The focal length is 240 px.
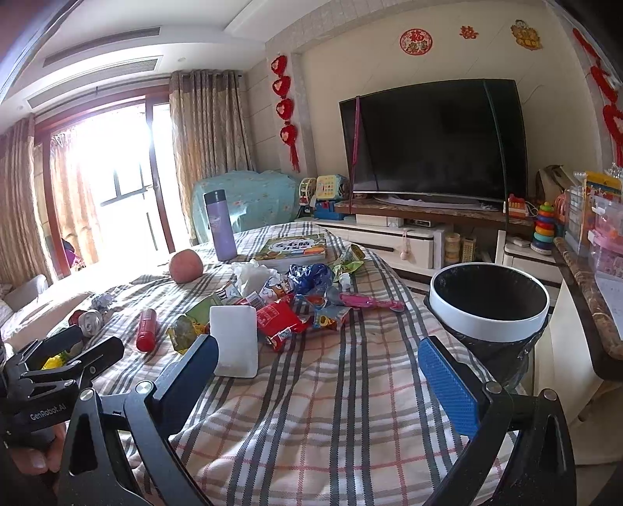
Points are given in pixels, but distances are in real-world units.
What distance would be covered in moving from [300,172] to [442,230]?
1317mm

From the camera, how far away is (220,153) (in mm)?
2193

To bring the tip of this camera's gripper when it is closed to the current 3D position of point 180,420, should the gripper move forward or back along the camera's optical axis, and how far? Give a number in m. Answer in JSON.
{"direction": "back", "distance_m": 0.064}

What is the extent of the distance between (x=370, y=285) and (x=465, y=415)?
1.129 ft

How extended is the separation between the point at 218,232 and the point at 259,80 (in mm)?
2434

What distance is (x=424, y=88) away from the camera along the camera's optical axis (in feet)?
3.152

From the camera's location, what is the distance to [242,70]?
202.1cm

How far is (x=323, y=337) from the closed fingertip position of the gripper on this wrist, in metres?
0.179

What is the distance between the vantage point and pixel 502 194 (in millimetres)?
933

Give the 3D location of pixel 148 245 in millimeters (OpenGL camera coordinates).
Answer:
(-2029, 273, -2378)

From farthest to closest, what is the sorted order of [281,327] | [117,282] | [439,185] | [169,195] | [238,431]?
[169,195]
[439,185]
[117,282]
[281,327]
[238,431]

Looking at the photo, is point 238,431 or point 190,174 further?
point 190,174

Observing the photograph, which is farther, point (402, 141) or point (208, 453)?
point (402, 141)

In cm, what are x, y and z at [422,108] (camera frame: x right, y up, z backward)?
(59.5, 89.3, -102.8)

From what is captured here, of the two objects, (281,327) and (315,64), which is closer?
(281,327)

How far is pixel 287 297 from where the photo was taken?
1.088 ft

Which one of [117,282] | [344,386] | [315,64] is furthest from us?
[315,64]

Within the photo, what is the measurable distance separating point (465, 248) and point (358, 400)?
1160mm

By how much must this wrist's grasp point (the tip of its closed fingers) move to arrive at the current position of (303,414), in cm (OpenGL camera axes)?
(-1.3, -10.3, -6.8)

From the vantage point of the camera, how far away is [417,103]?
1.030 metres

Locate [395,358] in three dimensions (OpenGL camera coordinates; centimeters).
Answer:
(8.8, -10.2, -24.5)

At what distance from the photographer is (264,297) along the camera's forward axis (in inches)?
12.77

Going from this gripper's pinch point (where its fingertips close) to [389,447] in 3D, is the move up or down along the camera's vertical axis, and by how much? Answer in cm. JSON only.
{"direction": "down", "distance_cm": 11.0}

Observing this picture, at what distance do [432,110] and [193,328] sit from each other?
1437mm

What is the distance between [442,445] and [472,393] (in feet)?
0.434

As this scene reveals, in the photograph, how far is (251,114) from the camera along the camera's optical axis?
2.238 m

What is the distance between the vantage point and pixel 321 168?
190.9 centimetres
